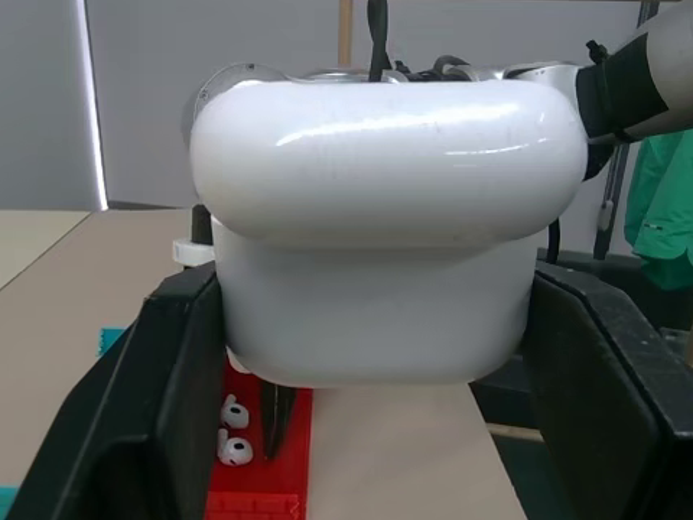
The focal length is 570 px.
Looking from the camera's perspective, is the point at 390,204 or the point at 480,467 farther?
the point at 480,467

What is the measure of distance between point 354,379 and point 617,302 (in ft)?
0.133

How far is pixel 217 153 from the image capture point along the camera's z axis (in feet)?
0.238

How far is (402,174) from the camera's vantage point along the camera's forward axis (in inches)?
2.79

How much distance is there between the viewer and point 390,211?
0.073 meters

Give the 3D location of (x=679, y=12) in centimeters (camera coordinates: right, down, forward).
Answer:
(16.8, -12.5, 29.1)

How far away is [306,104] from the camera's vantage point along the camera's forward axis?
0.240 feet

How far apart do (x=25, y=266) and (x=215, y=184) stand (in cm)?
52.2

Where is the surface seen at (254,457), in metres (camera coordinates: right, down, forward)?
(-0.046, 0.099, 0.285)

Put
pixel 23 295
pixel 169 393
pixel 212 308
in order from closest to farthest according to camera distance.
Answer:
pixel 169 393
pixel 212 308
pixel 23 295

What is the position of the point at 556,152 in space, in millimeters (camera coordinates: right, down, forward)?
(26, -14, 73)

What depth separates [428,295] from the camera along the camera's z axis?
0.086 meters

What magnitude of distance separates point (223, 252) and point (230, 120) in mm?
23

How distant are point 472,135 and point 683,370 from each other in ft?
0.120

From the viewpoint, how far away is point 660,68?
0.965ft

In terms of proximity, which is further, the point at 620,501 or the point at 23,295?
the point at 23,295

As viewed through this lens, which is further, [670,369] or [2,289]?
[2,289]

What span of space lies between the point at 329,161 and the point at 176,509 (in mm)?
45

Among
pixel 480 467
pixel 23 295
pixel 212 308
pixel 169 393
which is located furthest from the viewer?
pixel 23 295

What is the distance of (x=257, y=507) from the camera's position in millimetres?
233

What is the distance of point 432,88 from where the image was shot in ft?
0.249

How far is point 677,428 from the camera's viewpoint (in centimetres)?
6.0
